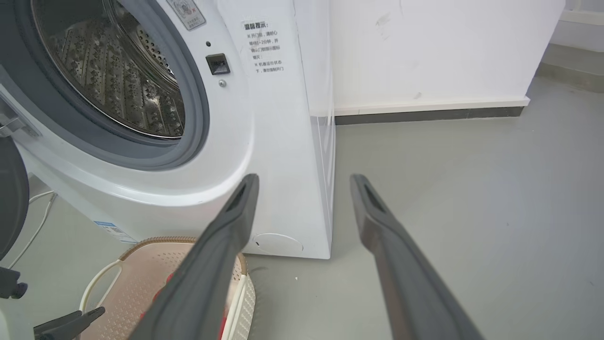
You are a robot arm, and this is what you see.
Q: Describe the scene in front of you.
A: A white front-loading washing machine stands with its round door open on a smooth grey floor. A pale basket with something red inside sits in front of it, and a white wall runs behind. The two dark fingers of a gripper reach in from the bottom of the view.
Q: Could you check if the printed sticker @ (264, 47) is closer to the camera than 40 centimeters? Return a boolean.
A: True
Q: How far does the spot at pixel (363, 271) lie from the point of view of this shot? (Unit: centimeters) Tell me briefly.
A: Somewhere near 54.2 centimeters.
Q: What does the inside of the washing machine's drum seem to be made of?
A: It seems to be made of shiny metal, probably stainless steel.
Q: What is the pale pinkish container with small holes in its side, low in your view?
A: A laundry basket
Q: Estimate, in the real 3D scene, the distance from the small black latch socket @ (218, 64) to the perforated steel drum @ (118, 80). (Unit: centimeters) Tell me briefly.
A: Straight line: 52.6 centimeters.
